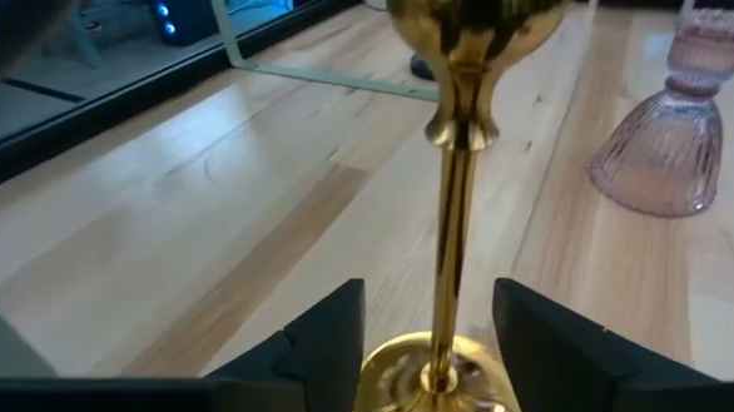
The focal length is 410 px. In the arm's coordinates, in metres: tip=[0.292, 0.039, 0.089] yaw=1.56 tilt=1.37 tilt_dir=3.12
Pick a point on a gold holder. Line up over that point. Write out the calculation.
Gold holder: pixel (435, 396)
Where the gripper would land: (421, 395)
Offset right in the image ≈ 0.004 m
Offset up in the image ≈ -0.001 m
Image right, in the arm's axes = (cos(yaw), sin(yaw)) = (cos(1.56), sin(1.56)) = (0.011, 1.000)
Image up, in the arm's axes = (-sin(yaw), cos(yaw)) = (-1.000, 0.011)
Move = offset right × image right + offset up × image up = 0.004 × (0.011, 1.000) + (-0.001) × (-1.000, 0.011) = (0.001, 0.004) m
New position = tip + move = (0.292, 0.039) + (0.001, 0.004) = (0.293, 0.043) m
Distance to move = √(0.001² + 0.004²) = 0.004 m
Lined up already (within 0.02 m)? 0.004 < 0.02, so yes
